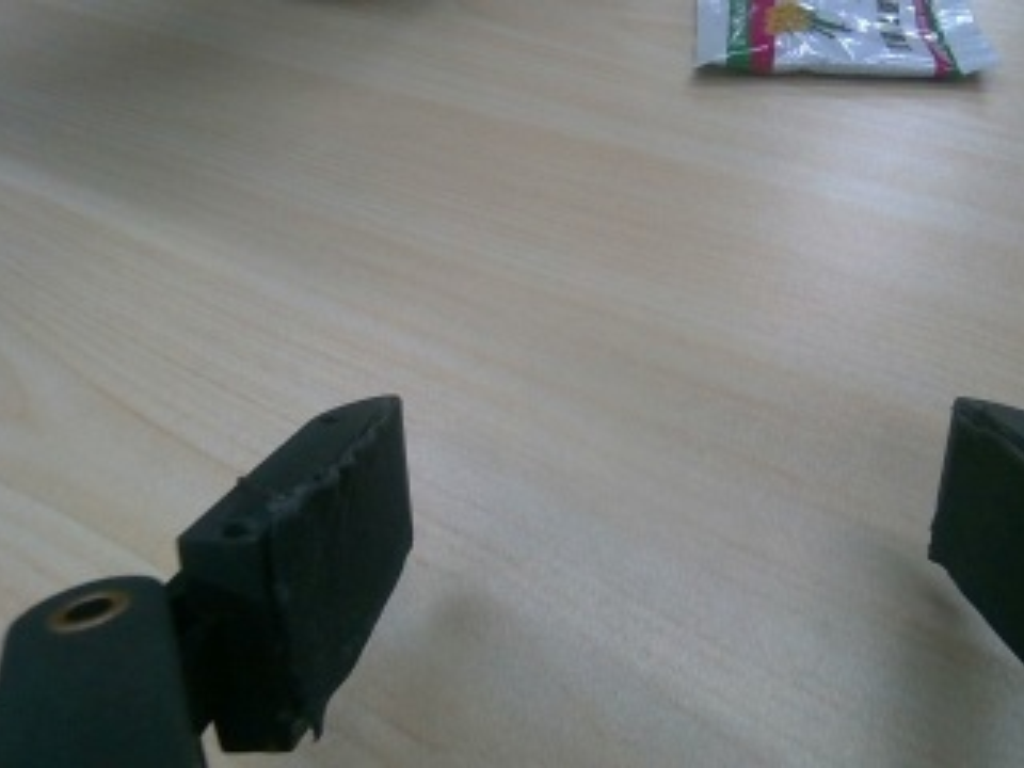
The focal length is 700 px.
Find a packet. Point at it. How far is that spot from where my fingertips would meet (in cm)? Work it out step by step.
Where the fingertips would meet: at (661, 424), depth ≈ 11.2 cm
Packet: at (888, 40), depth ≈ 19.8 cm
Ahead = object depth - fingertip depth = 19.8 - 11.2 = 8.6 cm
Right of the fingertips ≈ 7.2 cm
Down from the fingertips ≈ -10.5 cm
Distance = sqrt(ahead^2 + right^2 + down^2) = sqrt(8.6^2 + 7.2^2 + (-10.5)^2) = 15.4 cm
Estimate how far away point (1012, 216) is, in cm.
15.8
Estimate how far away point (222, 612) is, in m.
0.061
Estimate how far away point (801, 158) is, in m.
0.174
